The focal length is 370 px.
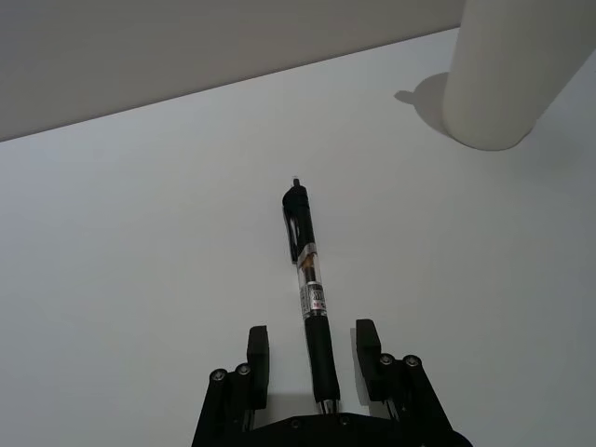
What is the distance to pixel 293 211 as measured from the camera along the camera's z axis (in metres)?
0.214

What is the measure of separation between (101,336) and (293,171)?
14.7 centimetres

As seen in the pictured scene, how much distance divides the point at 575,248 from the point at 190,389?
0.228 meters

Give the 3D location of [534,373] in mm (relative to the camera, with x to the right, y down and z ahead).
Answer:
(113, 75, 174)

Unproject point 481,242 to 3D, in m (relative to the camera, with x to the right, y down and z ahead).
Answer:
(0.108, 0.014, 0.217)

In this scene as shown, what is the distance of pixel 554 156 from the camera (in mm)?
257

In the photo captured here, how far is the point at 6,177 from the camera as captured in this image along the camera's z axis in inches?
9.33

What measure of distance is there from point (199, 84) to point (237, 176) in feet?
0.339

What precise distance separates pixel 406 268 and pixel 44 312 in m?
0.196

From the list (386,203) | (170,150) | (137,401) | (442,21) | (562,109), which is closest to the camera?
(137,401)

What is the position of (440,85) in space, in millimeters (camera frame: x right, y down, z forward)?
(118, -112, 307)

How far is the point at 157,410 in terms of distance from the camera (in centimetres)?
16.6

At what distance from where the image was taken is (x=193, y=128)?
26.9cm

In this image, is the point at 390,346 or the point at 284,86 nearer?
the point at 390,346

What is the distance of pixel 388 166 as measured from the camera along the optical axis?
0.252 metres

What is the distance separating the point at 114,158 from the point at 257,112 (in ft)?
0.356

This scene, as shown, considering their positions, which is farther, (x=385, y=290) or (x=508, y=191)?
(x=508, y=191)

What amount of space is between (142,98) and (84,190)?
9.2cm

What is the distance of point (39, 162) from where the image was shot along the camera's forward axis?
246 mm

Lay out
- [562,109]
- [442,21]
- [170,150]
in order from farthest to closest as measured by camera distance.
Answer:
[442,21]
[562,109]
[170,150]

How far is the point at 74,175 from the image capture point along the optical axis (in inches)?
9.47

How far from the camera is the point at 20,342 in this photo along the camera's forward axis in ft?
0.598

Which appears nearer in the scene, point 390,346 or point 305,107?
point 390,346
